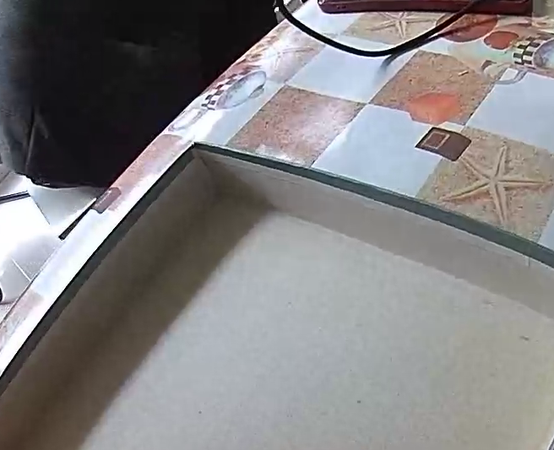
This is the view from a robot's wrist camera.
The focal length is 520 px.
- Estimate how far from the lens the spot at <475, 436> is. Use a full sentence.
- The spot at <475, 436> is at a depth of 15.9 cm.
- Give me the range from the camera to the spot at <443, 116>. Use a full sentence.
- From where the picture was taken, the spot at <443, 116> is about 27.2 cm away.
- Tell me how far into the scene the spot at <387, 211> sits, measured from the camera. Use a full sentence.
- The camera sees the spot at <387, 211> at a depth of 20.8 cm.
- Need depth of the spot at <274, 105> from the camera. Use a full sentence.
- The estimated depth of the spot at <274, 105> from the camera is 32.6 cm.
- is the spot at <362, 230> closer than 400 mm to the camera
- Yes
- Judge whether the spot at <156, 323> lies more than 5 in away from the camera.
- Yes
